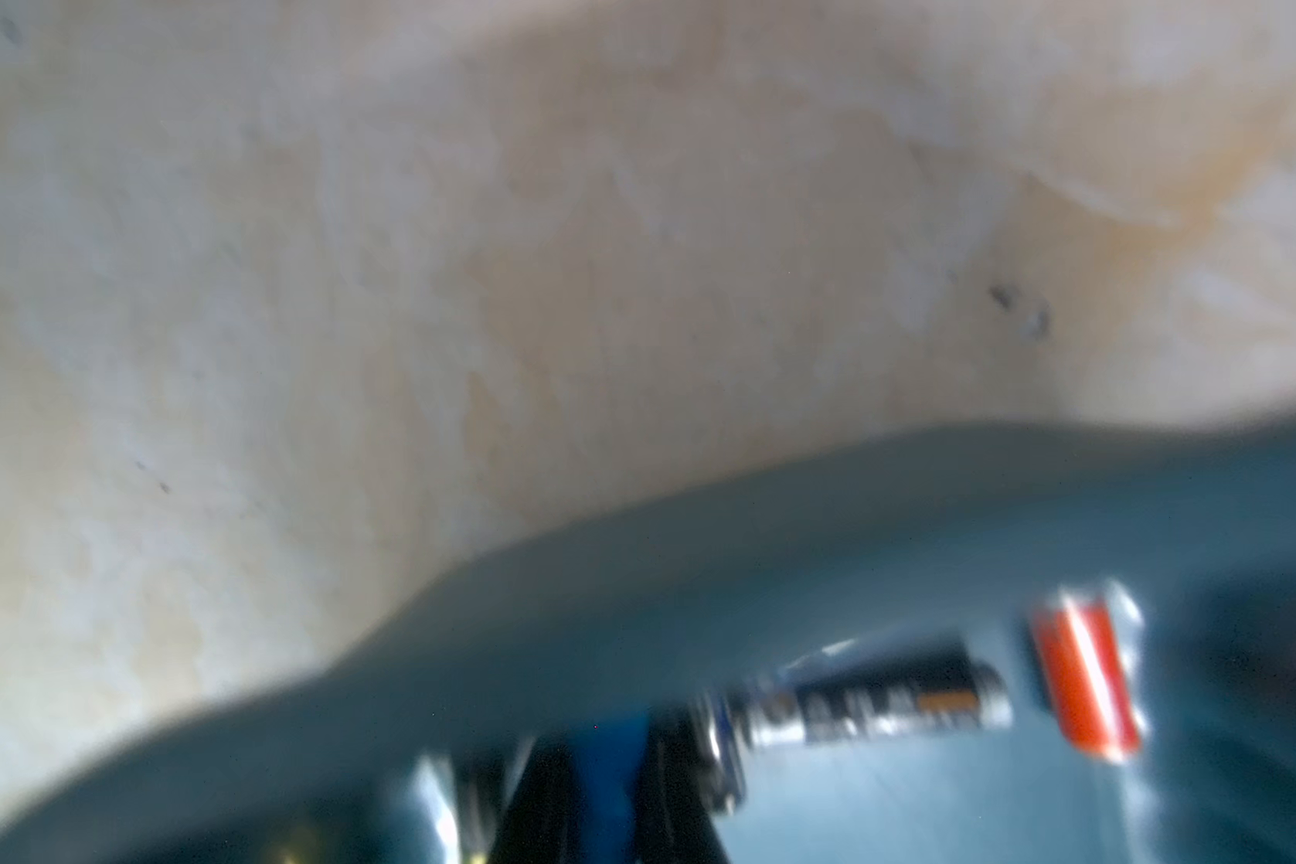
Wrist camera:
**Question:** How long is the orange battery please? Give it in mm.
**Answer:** 29

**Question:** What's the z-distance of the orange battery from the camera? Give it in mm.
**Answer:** 88

